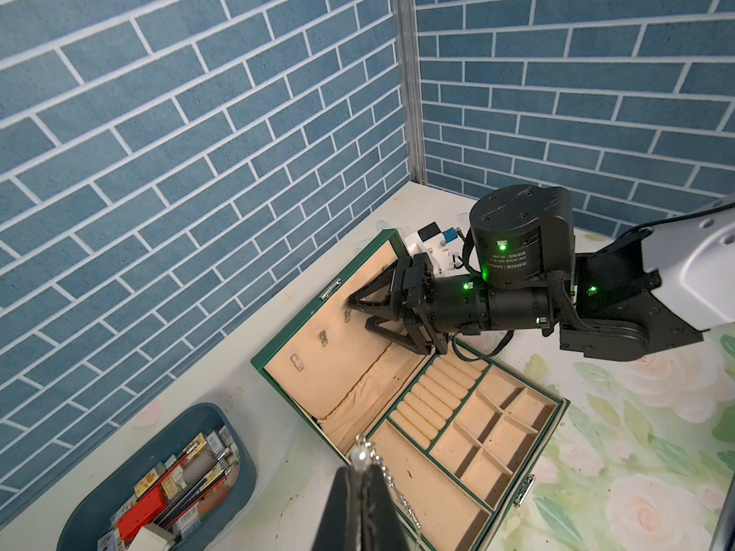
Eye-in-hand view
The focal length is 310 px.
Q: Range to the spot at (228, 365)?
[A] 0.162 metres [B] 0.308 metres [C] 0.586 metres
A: [C] 0.586 metres
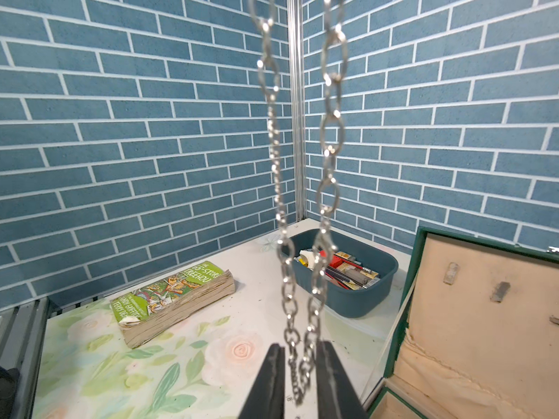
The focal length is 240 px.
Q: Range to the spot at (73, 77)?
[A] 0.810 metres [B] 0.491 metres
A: [B] 0.491 metres
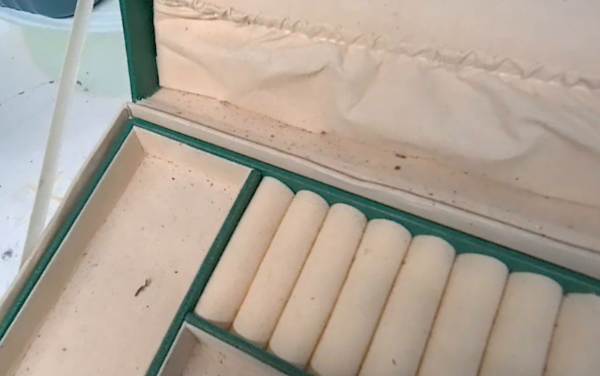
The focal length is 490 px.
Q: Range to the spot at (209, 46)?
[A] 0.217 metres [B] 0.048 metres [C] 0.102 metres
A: [A] 0.217 metres
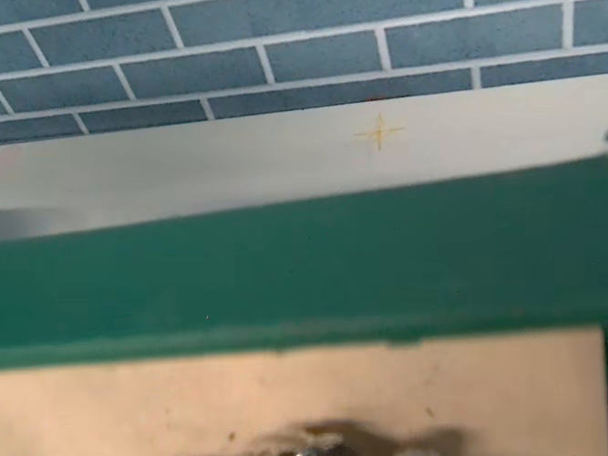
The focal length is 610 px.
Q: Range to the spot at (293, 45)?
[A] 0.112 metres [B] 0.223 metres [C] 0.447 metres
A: [C] 0.447 metres
